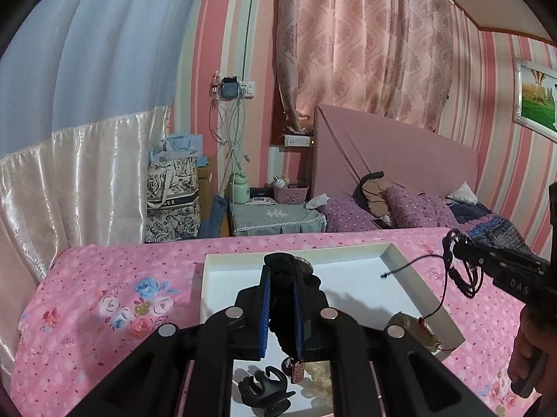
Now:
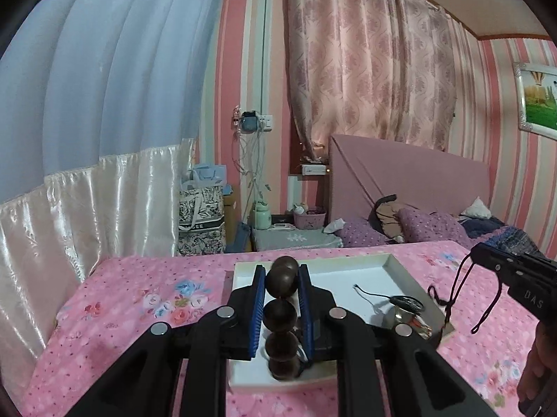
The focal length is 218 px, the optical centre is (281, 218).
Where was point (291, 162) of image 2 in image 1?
[273, 132]
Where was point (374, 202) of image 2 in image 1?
[360, 179]
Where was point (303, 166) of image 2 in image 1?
[285, 136]
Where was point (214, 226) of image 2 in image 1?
[187, 201]
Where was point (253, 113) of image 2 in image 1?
[234, 79]
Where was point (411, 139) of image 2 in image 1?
[402, 116]
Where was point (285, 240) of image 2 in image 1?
[264, 216]
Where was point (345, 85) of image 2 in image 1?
[336, 55]
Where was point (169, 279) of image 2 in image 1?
[129, 276]
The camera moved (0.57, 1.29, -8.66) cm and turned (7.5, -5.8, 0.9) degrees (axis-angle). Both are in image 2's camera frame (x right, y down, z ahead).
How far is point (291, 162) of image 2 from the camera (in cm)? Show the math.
In image 1: (273, 132)
Lens distortion: small
With the camera's turn undone = (273, 132) rotated by (-7.5, 5.8, -0.9) degrees = (294, 163)
Disparity in x = 294 - 291 = 3 px, too small to triangulate
Estimated depth ≈ 127.3 cm
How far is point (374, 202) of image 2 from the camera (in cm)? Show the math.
In image 1: (360, 179)
Lens distortion: too large to triangulate
Estimated depth ≈ 129.0 cm
